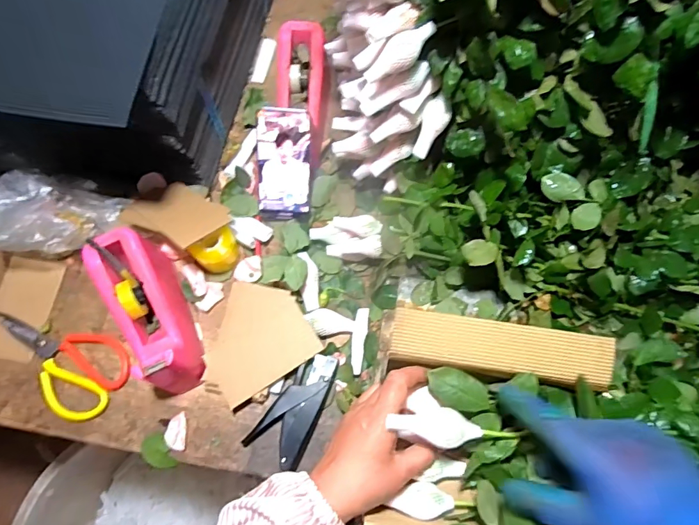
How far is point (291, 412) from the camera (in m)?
0.56
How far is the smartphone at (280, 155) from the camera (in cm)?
62.1
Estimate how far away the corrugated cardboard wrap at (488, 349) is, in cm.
42.3
